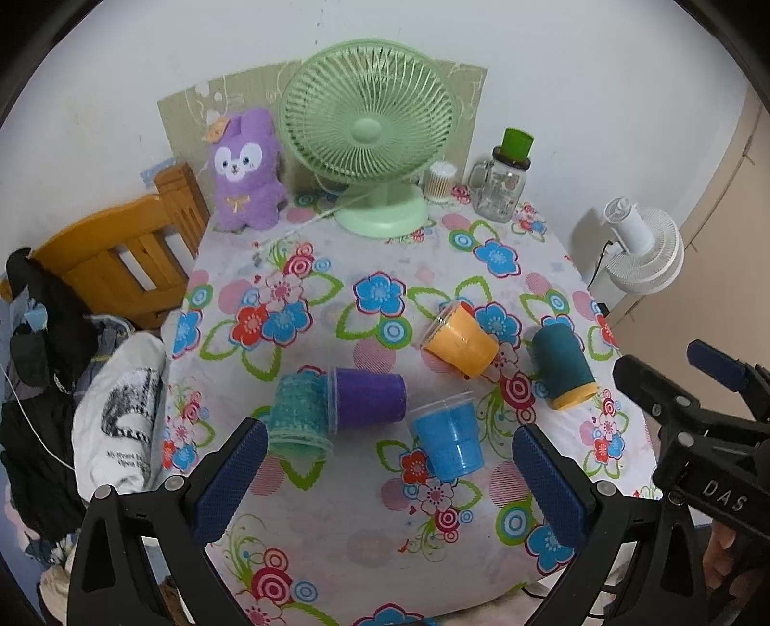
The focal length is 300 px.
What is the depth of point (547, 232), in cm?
53.0
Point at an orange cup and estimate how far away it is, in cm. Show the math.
Location: (459, 340)
Edges: (435, 320), (494, 359)
Span in the image = √((494 − 435)² + (359 − 320)²) = 71 px
Real span ≈ 8.2 cm
Depth = focal length × real span ÷ span in the image = 300 × 8.2 ÷ 71 = 34.6 cm
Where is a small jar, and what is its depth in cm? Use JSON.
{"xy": [440, 181], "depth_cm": 50.1}
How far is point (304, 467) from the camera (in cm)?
30.0
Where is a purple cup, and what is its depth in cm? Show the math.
Location: (367, 396)
Edges: (369, 371), (369, 426)
Span in the image = 426 − 371 = 55 px
Real span ≈ 5.7 cm
Depth = focal length × real span ÷ span in the image = 300 × 5.7 ÷ 55 = 31.1 cm
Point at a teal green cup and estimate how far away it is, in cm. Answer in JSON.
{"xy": [295, 417], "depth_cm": 26.7}
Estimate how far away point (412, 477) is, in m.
0.302
